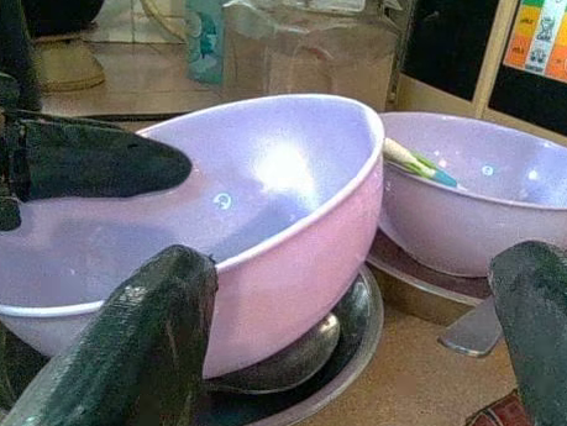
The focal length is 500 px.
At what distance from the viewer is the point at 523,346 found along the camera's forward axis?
8.1 centimetres

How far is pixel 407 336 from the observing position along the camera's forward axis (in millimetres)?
228

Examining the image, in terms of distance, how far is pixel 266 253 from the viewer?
0.128 m

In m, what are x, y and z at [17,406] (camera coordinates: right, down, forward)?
(-0.030, 0.022, 0.058)

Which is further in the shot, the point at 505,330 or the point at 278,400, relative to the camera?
the point at 278,400

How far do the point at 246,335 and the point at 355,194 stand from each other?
2.02 inches

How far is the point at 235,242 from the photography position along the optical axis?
0.789 ft

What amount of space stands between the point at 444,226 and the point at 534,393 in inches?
6.46

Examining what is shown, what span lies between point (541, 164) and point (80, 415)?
0.315 m

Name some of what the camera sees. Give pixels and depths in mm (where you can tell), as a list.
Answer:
- green-and-white utensil (415, 163): 228 mm
- dark shallow pan (292, 400)
- metal spoon (282, 368): 190 mm

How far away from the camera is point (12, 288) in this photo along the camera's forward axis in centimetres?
17.0

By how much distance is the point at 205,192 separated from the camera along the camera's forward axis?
247 mm

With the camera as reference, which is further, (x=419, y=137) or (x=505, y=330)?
(x=419, y=137)

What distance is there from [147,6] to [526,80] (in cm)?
54.8

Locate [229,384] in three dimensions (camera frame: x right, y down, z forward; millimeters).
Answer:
(-20, 63, 181)

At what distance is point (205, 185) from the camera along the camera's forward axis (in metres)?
0.248

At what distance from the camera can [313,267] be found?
0.142 metres

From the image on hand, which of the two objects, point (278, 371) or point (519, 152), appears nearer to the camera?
point (278, 371)
